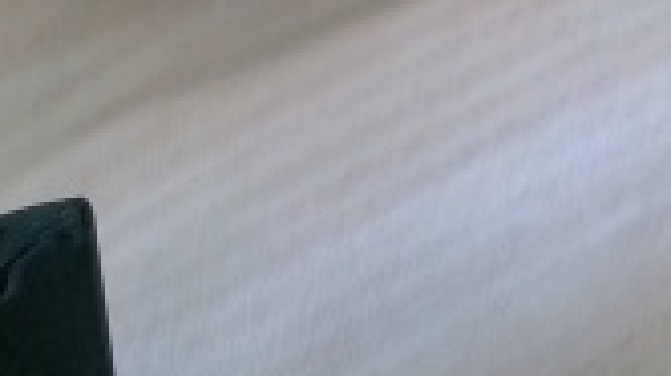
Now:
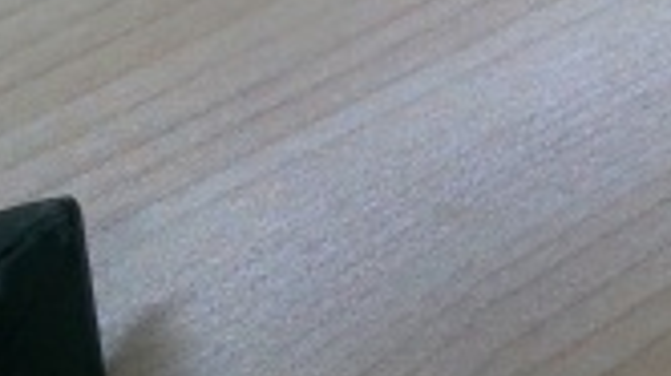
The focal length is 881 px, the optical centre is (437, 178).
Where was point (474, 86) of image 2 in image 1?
[479, 341]
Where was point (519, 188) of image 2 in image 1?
out of view
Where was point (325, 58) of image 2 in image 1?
[348, 315]
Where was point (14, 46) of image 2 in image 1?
hidden
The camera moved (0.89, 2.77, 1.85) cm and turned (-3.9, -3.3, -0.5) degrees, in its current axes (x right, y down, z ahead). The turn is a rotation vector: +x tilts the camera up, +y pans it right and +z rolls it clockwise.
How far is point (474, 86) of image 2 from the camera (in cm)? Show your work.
Same point in image 1: (479, 341)
Lens distortion: small
With the camera's turn undone = (479, 341) rotated by (3.9, 3.3, 0.5) degrees = (528, 281)
Shift in y = 281 - 86 = 195 px
Pixels from centre = 281 - 178 = 103 px
Depth = (focal length × move down - pixels from centre × move ahead) / shift = (881 × 2.77 - 103 × 1.85) / 195 = (2440.37 - 190.55) / 195 = 2249.82 / 195 = 11.5 cm
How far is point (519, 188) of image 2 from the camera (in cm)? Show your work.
Same point in image 1: out of view, so can't triangulate
Depth by eye ≈ 10.9 cm
